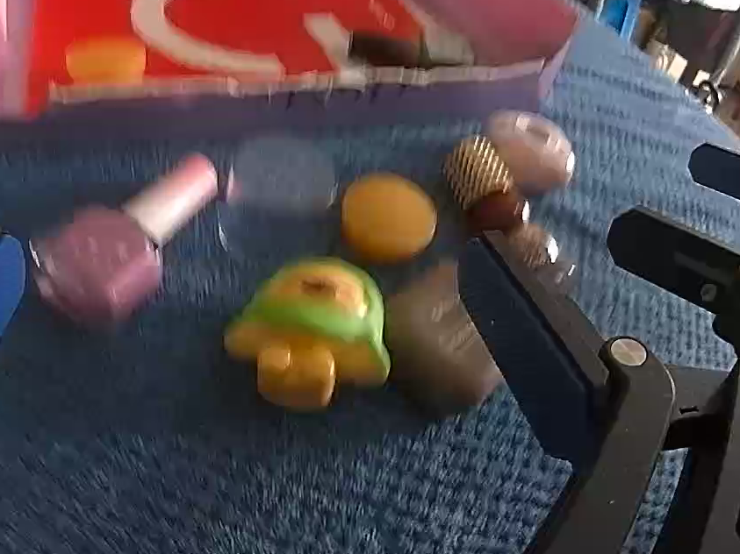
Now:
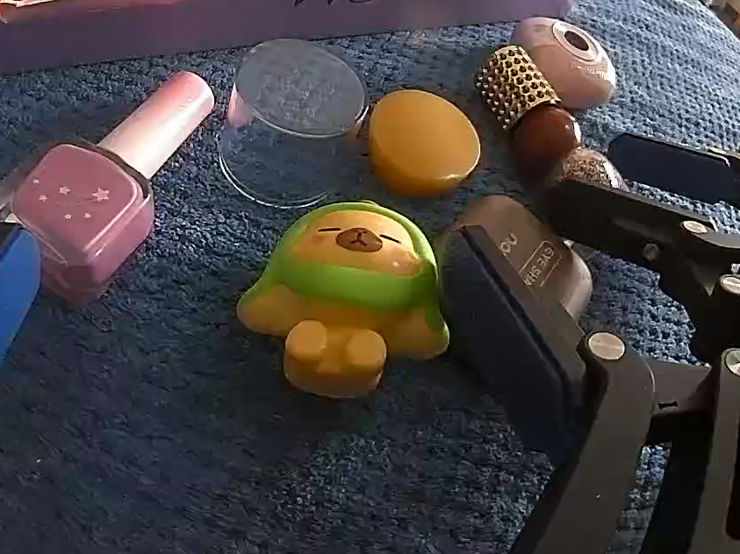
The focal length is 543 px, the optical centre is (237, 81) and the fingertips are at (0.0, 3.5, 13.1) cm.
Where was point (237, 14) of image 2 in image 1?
[237, 113]
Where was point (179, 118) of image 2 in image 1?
[187, 194]
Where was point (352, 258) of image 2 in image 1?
[315, 297]
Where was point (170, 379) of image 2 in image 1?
[168, 392]
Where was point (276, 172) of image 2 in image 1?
[264, 241]
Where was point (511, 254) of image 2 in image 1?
[452, 310]
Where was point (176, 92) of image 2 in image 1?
[186, 173]
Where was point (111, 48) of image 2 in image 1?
[133, 132]
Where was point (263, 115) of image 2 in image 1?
[256, 195]
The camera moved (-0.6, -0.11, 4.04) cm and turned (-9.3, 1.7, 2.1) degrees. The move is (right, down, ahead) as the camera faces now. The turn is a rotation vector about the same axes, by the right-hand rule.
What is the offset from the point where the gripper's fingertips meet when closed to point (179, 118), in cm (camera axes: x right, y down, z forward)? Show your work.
Same point in image 1: (187, 194)
Lens distortion: too large to triangulate
Estimated depth ~ 15.7 cm
Right of the camera = (x - centre x) * depth / focal length = (179 - 237) * 15.7 / 543 = -1.7 cm
Down from the camera = (y - centre y) * depth / focal length = (118 - 81) * 15.7 / 543 = 1.1 cm
From the fingertips = (right, down, depth) - fingertips = (-1.7, 1.1, 15.7) - (0.0, 3.5, 13.1) = (-1.7, -2.4, 2.6) cm
Is that point where the fingertips would close? no
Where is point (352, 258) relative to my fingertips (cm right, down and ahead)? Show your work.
Same point in image 1: (315, 297)
Lens distortion: too large to triangulate
Estimated depth ~ 10.8 cm
Right of the camera ~ 2.4 cm
Down from the camera ~ 3.7 cm
From the fingertips = (right, down, depth) - fingertips = (2.4, 3.7, 10.8) - (0.0, 3.5, 13.1) = (2.4, 0.2, -2.3) cm
Is that point where the fingertips would close? maybe
